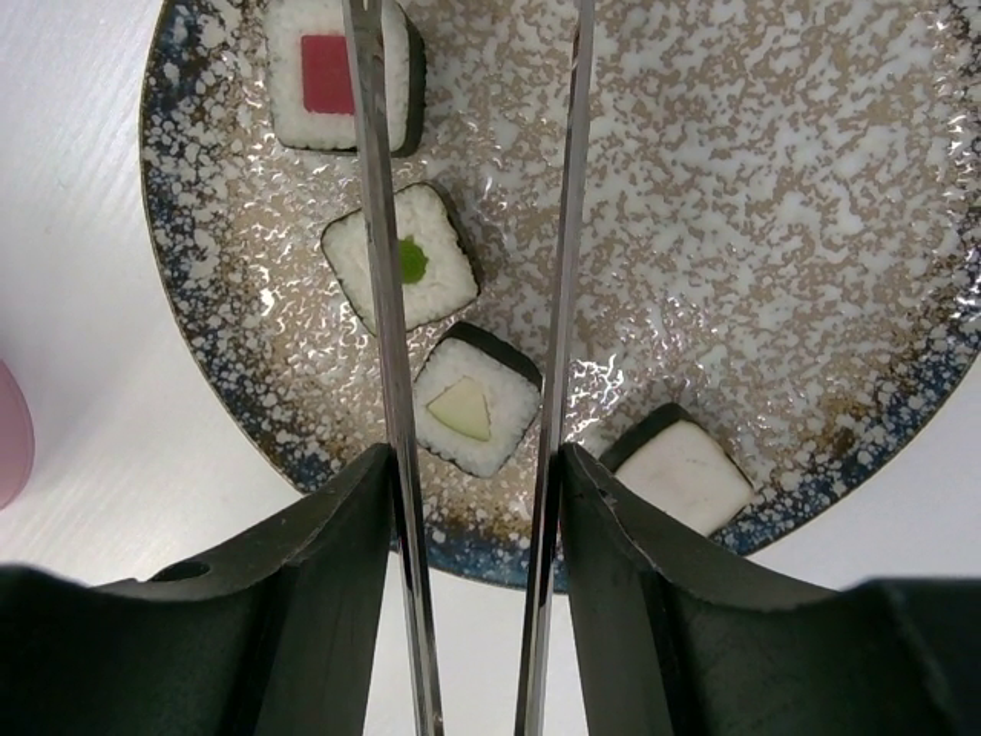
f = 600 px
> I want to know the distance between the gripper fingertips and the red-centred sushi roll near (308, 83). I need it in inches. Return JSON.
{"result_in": 4.6}
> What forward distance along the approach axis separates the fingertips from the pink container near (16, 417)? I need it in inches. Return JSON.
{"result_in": 2.5}
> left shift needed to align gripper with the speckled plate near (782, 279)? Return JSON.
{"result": false}
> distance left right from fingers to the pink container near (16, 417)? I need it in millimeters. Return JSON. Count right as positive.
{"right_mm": -193}
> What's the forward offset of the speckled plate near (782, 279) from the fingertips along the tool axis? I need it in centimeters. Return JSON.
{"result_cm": 7.2}
